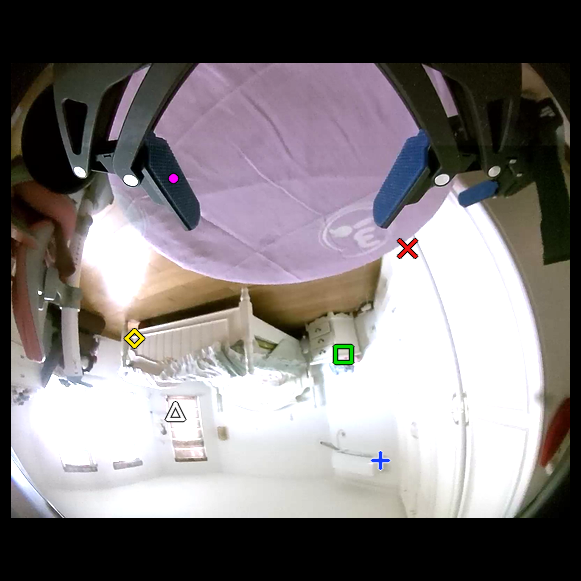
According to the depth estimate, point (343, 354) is 8 feet from the camera.
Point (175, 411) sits 11 feet from the camera.
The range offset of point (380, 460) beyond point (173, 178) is 6 feet.
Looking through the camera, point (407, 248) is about 3 feet away.
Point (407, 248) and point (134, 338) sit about 9 feet from each other.
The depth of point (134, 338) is 7 feet.
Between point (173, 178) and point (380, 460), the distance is 11 feet.
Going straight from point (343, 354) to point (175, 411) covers 11 feet.
